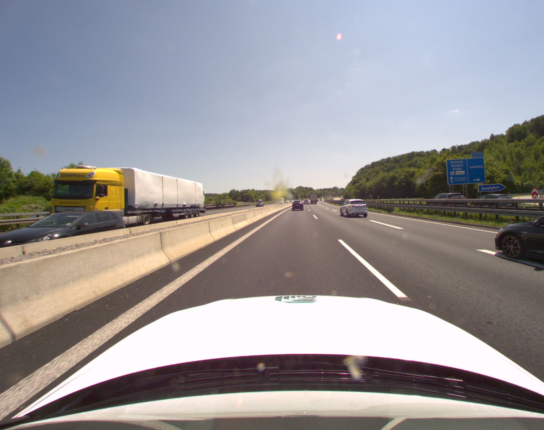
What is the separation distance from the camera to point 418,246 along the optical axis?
310 inches

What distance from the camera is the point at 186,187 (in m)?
26.6

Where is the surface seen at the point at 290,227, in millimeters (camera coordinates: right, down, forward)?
(1074, 696, 14459)

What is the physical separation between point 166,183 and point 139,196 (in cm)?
384

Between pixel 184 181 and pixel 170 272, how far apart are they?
21.8m

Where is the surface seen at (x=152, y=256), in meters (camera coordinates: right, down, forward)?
(-2.68, 0.92, 6.16)

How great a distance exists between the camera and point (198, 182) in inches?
1173

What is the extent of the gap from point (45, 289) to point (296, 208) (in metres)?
36.0

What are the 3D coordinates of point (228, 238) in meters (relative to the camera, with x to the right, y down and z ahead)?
(-1.75, 0.93, 10.86)

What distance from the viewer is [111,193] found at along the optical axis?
16564mm

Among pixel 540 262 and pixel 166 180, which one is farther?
pixel 166 180

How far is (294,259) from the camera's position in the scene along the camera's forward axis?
6.74 metres

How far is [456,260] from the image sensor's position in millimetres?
5990

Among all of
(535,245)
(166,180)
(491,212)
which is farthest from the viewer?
(166,180)

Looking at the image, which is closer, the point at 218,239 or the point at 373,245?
the point at 373,245

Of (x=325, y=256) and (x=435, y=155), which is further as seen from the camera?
(x=435, y=155)

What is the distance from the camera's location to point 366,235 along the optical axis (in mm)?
10738

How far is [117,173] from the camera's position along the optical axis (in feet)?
56.0

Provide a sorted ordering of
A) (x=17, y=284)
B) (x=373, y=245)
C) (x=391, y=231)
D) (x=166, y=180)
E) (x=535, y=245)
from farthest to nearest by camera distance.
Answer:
(x=166, y=180) > (x=391, y=231) > (x=373, y=245) > (x=535, y=245) > (x=17, y=284)

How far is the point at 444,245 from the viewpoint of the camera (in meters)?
8.10

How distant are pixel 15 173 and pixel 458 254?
6913cm

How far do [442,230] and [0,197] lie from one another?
66.1 meters

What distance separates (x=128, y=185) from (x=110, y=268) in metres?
15.0
